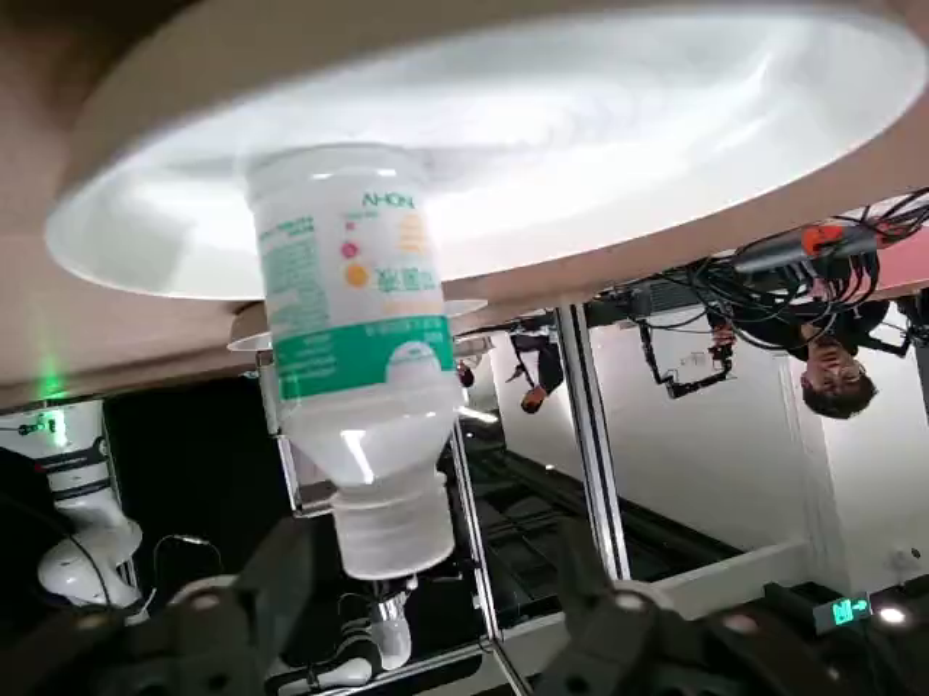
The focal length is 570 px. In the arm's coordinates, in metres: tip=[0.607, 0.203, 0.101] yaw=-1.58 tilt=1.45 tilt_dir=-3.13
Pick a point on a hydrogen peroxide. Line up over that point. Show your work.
Hydrogen peroxide: at (356, 364)
Spot straight below the gripper: (437, 538)
Offset right in the image: about -0.006 m
Offset up in the image: about 0.026 m
Image right, in the arm's axes = (cos(yaw), sin(yaw)) = (cos(-1.58), sin(-1.58)) = (-0.009, -1.000)
Image up, in the arm's axes = (-sin(yaw), cos(yaw)) = (1.000, -0.009)
Move = offset right * image right + offset up * image up = -0.006 * (-0.009, -1.000) + 0.026 * (1.000, -0.009) = (0.026, 0.006) m
New position = tip + move = (0.607, 0.203) + (0.026, 0.006) = (0.633, 0.209) m
Distance to move = sqrt(0.026^2 + 0.006^2) = 0.027 m
Lined up already (within 0.02 m)? 0.027 >= 0.02, so no
